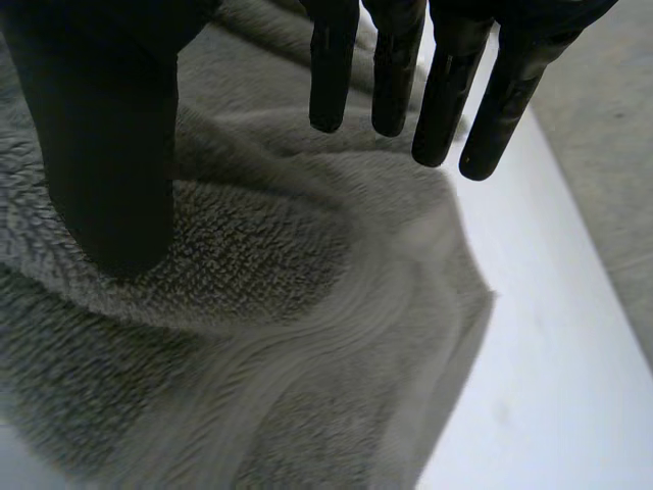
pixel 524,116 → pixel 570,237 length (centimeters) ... 24.5
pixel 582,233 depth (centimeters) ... 55.7
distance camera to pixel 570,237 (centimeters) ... 51.7
